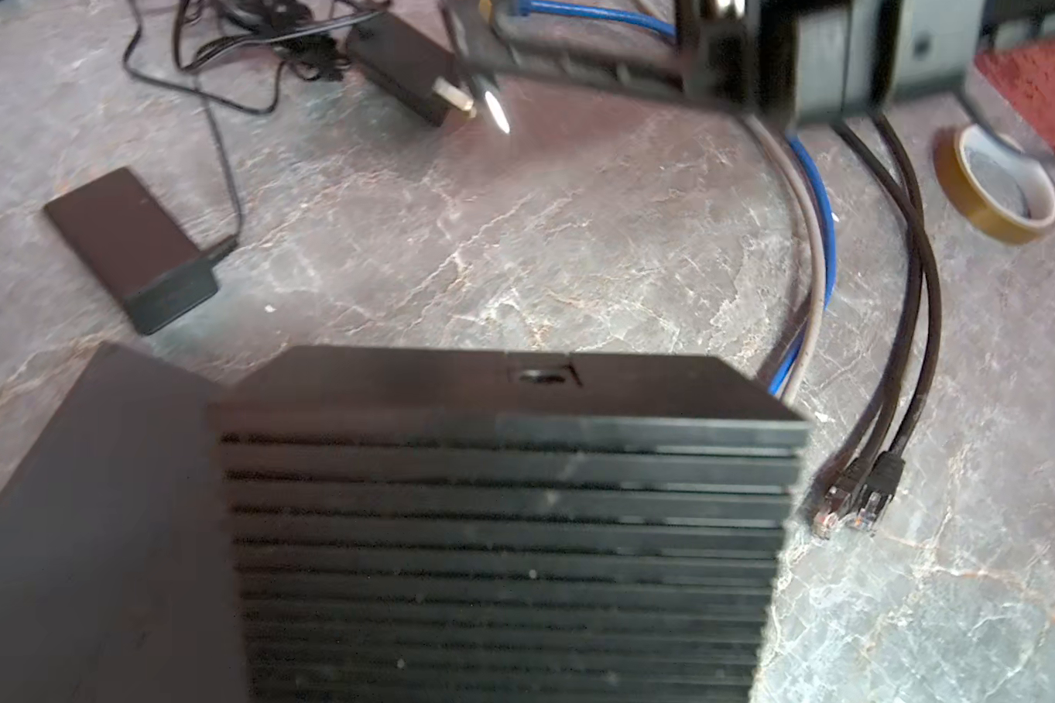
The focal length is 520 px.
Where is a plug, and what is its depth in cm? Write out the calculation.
Position in the image: (878, 490)
Edges: (856, 529), (898, 454)
Size in pixels = √((898 - 856)² + (529 - 454)²) = 86 px
Real size ≈ 4.4 cm
Depth = focal length · real size / size in pixels = 520 · 4.4 / 86 = 26.6 cm
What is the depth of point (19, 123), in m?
0.229
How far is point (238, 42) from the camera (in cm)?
27.0
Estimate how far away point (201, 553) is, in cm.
16.6
